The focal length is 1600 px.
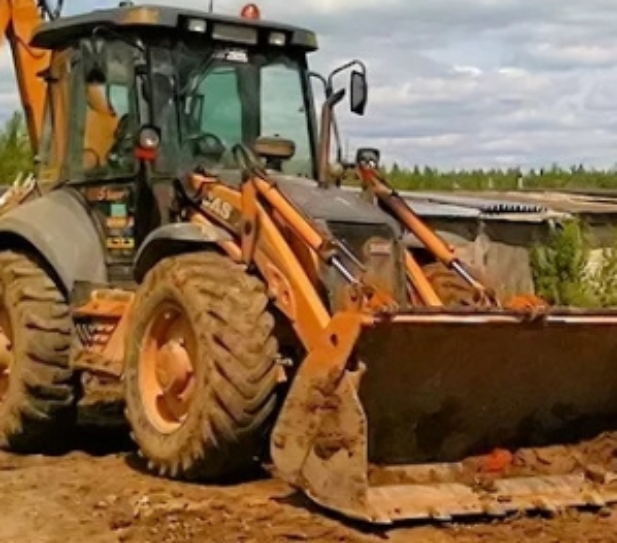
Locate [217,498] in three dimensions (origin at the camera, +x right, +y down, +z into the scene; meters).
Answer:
(-0.47, 1.17, 8.34)

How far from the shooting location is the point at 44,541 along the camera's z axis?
25.9ft

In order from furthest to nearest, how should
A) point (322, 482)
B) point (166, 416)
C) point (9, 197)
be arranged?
point (9, 197) > point (166, 416) > point (322, 482)

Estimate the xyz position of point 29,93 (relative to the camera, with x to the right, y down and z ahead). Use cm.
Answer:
(-207, -133, 1231)

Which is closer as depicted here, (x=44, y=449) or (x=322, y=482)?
(x=322, y=482)

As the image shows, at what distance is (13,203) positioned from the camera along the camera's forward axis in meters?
11.7

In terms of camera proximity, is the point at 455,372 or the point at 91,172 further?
the point at 91,172

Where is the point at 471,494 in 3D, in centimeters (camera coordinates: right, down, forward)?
(81, 112, 797)

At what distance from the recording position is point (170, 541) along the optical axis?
301 inches

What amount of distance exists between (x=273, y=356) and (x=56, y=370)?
2169 millimetres

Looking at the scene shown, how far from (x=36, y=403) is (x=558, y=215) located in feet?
52.2

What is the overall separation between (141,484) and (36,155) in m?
3.10

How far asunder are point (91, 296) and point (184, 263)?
1.32m

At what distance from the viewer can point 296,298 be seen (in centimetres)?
830

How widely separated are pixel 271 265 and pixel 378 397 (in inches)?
38.5

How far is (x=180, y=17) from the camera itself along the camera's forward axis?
9696mm

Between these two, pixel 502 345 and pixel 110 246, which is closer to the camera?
pixel 502 345

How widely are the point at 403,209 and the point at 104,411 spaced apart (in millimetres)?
2476

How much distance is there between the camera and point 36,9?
40.9 ft

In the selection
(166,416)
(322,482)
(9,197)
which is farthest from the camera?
(9,197)

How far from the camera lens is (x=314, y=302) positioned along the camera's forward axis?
26.9ft

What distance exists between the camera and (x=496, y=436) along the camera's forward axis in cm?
852

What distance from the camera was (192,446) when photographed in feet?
27.7
